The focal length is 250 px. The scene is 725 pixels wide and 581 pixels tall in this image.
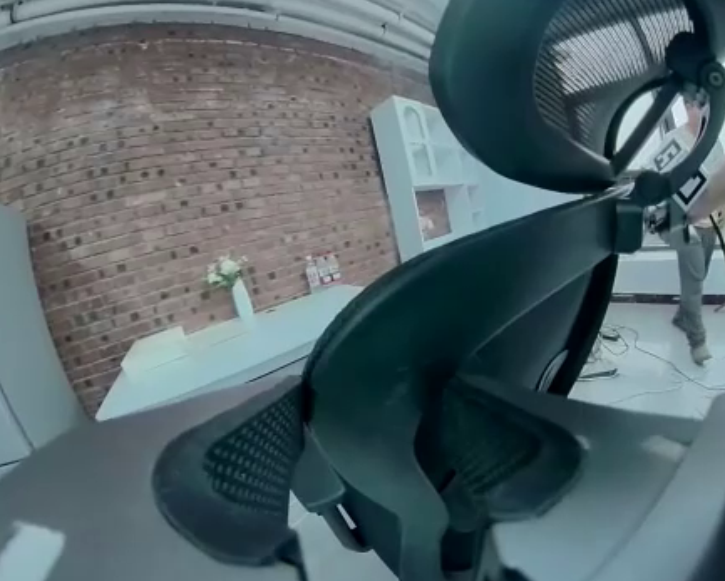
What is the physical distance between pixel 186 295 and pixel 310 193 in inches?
35.87

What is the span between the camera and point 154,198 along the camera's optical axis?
3.258 feet

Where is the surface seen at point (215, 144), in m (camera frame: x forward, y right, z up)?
(1.120, -0.804, 0.754)

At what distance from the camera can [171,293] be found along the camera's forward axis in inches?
43.27

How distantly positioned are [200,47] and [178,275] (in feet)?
4.33

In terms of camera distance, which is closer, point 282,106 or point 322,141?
point 282,106

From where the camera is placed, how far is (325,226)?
5.149 feet

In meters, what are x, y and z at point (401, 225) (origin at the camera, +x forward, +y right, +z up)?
(1.794, 0.281, 0.478)

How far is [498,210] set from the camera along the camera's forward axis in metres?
2.28

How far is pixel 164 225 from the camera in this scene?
1.04m

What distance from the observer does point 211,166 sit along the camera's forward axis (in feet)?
3.71

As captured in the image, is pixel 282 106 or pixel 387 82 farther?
pixel 387 82

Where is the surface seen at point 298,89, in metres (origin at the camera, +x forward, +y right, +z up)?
(1.334, -0.441, 1.300)

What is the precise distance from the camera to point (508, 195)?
215.9cm

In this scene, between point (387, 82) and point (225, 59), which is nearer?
point (225, 59)

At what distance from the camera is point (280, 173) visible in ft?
4.45

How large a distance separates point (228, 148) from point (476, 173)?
211.5 centimetres

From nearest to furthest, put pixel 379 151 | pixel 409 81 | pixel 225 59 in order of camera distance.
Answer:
pixel 225 59
pixel 379 151
pixel 409 81

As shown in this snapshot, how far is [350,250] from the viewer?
1698mm

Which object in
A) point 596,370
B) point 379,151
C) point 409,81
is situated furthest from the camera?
point 409,81

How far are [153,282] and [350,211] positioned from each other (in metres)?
1.24

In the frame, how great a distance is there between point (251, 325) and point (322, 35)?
202.2 centimetres

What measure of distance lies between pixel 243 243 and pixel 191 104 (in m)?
0.83
